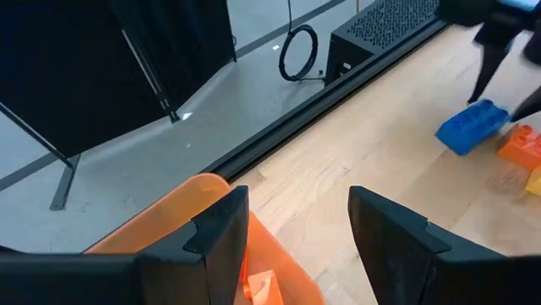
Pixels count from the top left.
1. What distance is the orange brick seen at (x=519, y=152) from the robot's fingertips?
A: 19.9 inches
B: 10.4 inches
C: 5.4 inches
B: 10.4 inches
2. Whether the glossy blue studded brick seen at (x=479, y=121) is to the gripper's right.
A: No
B: Yes
B: Yes
3. How far forward of the tool tip is the glossy blue studded brick seen at (x=479, y=121), along the tool axis?
A: 14.0 inches
B: 6.5 inches
B: 6.5 inches
